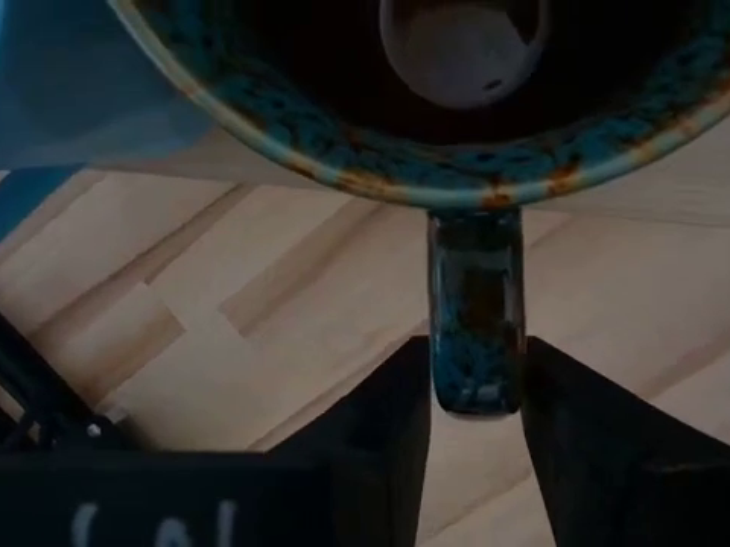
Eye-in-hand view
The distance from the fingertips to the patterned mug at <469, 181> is 6 centimeters.
